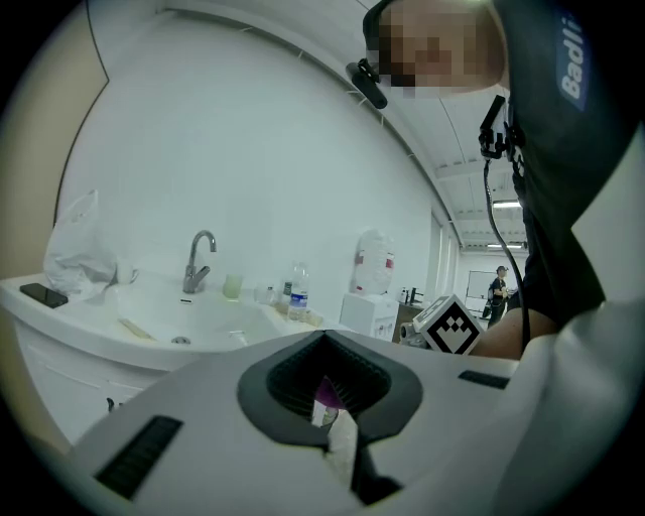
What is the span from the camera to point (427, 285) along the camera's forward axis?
271.1 centimetres

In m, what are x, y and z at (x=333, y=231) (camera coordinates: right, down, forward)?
(0.069, -0.191, 1.052)

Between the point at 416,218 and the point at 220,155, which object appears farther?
the point at 416,218

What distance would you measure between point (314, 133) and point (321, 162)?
0.817 feet

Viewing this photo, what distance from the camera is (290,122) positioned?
82.2cm

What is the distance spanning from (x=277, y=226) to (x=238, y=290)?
401 millimetres

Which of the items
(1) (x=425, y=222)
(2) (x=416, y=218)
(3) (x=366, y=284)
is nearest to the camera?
(3) (x=366, y=284)

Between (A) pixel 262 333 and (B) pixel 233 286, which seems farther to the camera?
(B) pixel 233 286

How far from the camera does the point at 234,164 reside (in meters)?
0.657

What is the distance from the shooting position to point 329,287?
3.439ft

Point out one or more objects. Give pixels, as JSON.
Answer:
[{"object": "basin", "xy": [162, 324]}]

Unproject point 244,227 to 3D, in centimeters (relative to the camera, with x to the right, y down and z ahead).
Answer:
(-40.1, -15.9, 71.7)

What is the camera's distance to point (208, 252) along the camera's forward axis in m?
0.616

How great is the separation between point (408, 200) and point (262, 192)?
1.803 meters

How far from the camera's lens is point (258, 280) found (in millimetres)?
768

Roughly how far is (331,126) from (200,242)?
4.163 feet

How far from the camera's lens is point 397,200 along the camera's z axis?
1.581m

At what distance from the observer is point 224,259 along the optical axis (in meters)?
0.663
